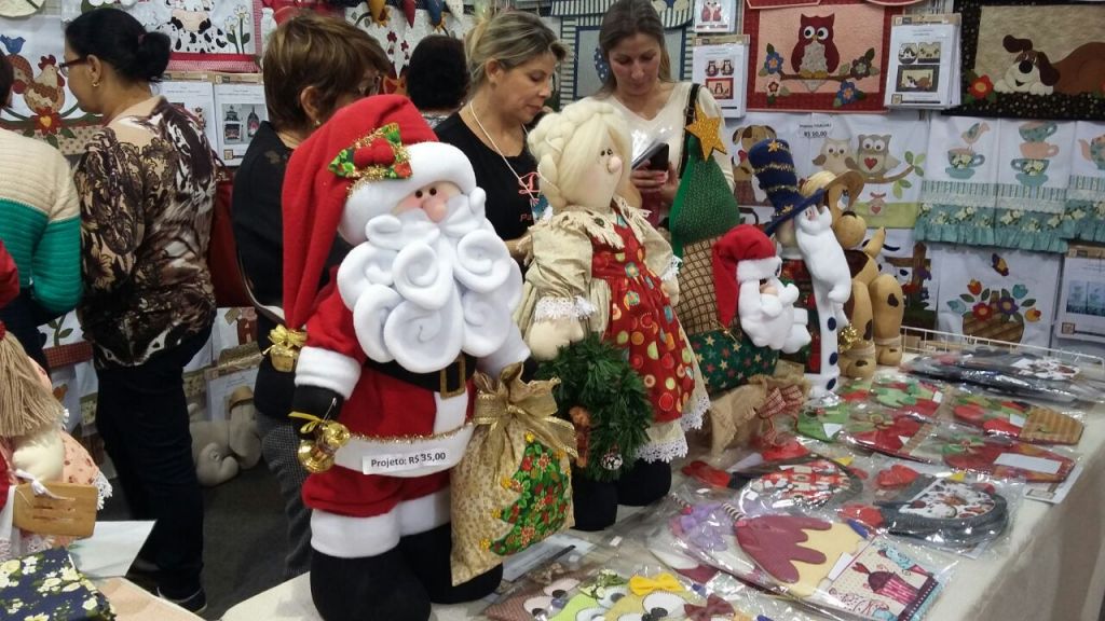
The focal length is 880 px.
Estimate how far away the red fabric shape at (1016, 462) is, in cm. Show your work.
Edge pixels: (949, 449), (1071, 471)
Real span ≈ 23.8 cm
Span in the image = √((1071 − 949)² + (471 − 449)²) = 124 px
Depth = focal length × real span / span in the image = 880 × 23.8 / 124 = 168.9 cm
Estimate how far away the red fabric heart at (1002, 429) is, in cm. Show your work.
Edge pixels: (982, 423), (1021, 431)
Real span ≈ 8.1 cm
Span in the image = √((1021 − 982)² + (431 − 423)²) = 40 px
Depth = focal length × real span / span in the image = 880 × 8.1 / 40 = 178.2 cm
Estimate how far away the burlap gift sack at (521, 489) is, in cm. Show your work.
Edge pixels: (480, 372), (480, 575)
Real span ≈ 27.1 cm
Span in the image = 575 − 372 = 203 px
Depth = focal length × real span / span in the image = 880 × 27.1 / 203 = 117.5 cm
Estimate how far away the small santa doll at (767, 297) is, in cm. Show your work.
Edge pixels: (731, 228), (793, 354)
Real span ≈ 26.8 cm
Span in the image = √((793 − 731)² + (354 − 228)²) = 140 px
Depth = focal length × real span / span in the image = 880 × 26.8 / 140 = 168.5 cm
